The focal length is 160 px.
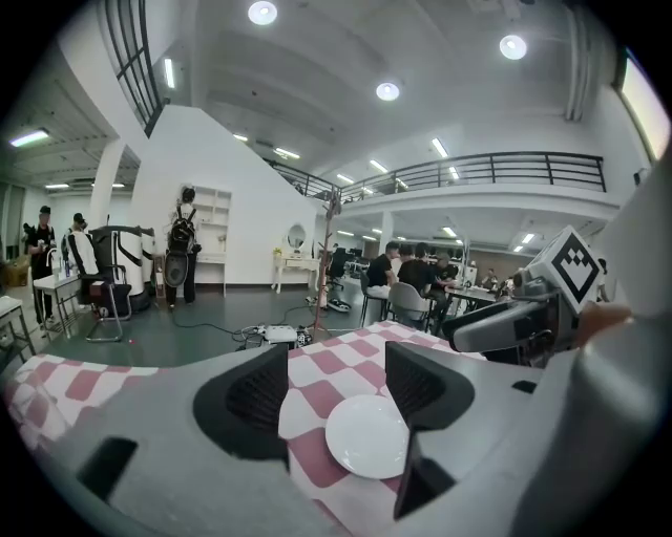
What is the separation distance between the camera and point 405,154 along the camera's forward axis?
5585 mm

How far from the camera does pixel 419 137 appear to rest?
441.9 centimetres

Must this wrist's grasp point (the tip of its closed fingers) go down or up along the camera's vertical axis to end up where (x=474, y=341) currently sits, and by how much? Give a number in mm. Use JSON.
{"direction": "down", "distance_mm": 22}

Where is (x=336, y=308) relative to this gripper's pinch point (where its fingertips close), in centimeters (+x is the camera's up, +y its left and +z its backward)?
(-66.2, -0.4, -259.3)

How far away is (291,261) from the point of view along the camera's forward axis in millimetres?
3202

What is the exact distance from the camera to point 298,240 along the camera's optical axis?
3.808 metres

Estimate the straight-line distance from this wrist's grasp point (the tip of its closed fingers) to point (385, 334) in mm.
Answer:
497

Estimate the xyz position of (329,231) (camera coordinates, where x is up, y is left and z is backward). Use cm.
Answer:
(38.7, 7.0, -165.0)

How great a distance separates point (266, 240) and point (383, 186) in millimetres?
4427

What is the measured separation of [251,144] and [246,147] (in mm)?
4735

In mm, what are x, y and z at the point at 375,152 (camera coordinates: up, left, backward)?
(5019, -1716, -5915)

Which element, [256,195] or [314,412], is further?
[256,195]

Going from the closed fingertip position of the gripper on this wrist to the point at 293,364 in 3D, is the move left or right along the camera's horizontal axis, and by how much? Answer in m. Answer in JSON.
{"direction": "left", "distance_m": 0.107}

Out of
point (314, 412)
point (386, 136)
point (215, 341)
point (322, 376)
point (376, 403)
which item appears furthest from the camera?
point (386, 136)

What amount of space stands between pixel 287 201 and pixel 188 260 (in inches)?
94.51

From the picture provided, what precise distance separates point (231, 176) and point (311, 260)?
7.996 feet

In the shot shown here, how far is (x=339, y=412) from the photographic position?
0.216 m

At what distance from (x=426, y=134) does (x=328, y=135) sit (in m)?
3.748

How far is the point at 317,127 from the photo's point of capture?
4.896m

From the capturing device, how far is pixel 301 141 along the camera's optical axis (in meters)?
5.756

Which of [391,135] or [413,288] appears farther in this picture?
[391,135]

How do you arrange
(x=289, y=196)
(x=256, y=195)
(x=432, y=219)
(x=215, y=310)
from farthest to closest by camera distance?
1. (x=432, y=219)
2. (x=289, y=196)
3. (x=256, y=195)
4. (x=215, y=310)

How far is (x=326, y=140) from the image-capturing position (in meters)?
5.572

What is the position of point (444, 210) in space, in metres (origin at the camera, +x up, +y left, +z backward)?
(1.427, -2.690, -3.360)

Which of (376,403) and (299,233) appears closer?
(376,403)

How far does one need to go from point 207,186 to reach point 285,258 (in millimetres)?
2098

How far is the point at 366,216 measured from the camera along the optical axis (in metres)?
5.368
